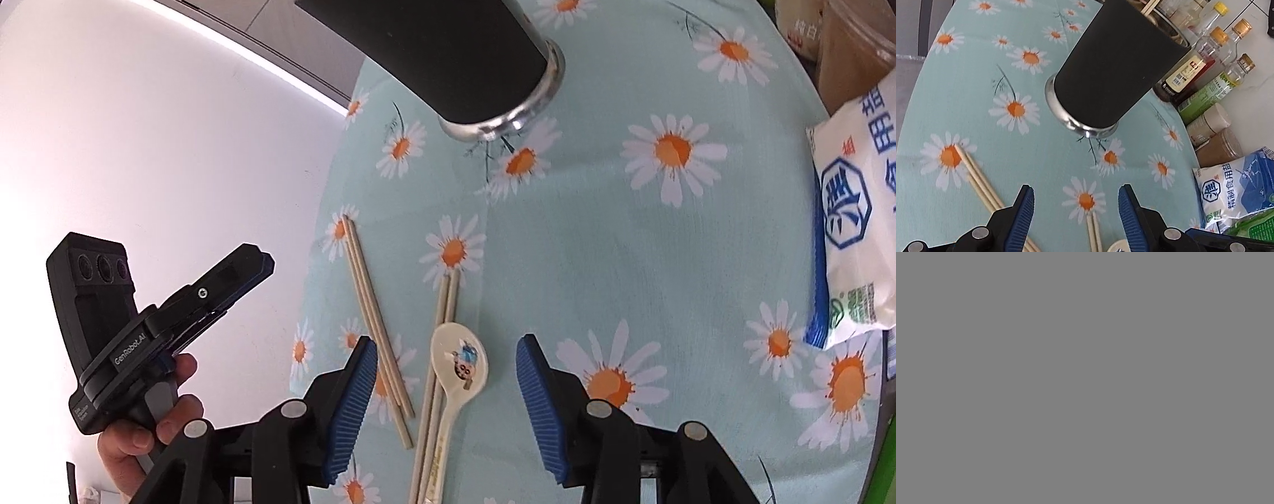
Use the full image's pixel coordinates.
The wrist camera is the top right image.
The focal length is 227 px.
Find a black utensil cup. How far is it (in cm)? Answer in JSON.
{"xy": [1113, 68], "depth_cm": 22.2}
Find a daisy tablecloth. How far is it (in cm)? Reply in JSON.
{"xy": [1018, 65], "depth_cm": 30.2}
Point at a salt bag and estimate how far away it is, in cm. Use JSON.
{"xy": [1237, 190], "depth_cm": 31.4}
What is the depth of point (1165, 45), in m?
0.190
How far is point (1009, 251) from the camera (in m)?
0.073
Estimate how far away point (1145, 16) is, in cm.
17.7
